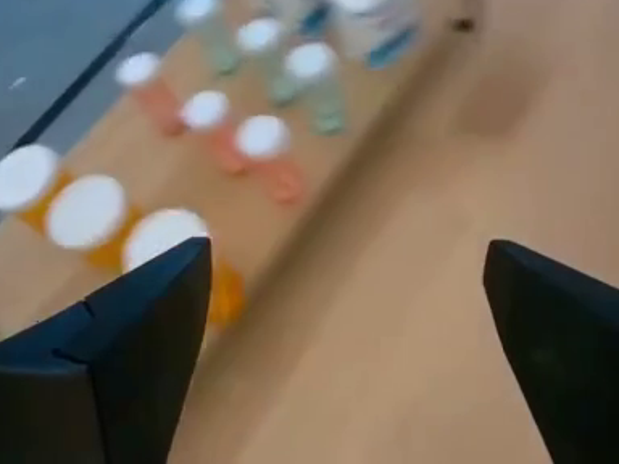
how far forward must the claw go to be level with the orange bottles at (87,213)
Answer in a sentence.
For the fingertips to be even with the orange bottles at (87,213), the arm must advance 162 mm.
How far left/right must the TCP travel to sit in line with the orange bottles at (87,213)? Answer in a sentence.
Laterally, the orange bottles at (87,213) lies away from the gripper tips by 126 mm left.
